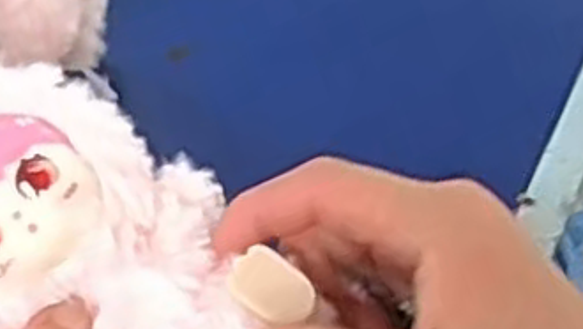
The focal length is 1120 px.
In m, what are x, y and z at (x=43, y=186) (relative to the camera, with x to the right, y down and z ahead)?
(-0.072, 0.006, 0.320)

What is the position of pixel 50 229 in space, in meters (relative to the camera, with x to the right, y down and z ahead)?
(-0.068, 0.018, 0.309)

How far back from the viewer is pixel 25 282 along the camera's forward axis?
312 millimetres

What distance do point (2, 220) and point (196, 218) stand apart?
2.36 inches

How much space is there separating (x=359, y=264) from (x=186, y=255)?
0.052 m

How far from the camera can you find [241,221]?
1.097ft

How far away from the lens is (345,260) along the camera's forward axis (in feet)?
1.108

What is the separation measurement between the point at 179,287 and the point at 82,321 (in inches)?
1.18

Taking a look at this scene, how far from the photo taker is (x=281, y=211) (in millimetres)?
330

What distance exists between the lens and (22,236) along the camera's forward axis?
1.010 ft

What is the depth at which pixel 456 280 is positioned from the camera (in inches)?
12.29

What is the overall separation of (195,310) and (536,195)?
19.9 centimetres

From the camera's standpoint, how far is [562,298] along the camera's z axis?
1.054 feet

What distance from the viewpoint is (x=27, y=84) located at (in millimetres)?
339

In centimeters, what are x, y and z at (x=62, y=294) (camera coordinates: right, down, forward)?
(-6.6, 3.7, 31.7)

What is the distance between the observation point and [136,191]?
1.078 feet
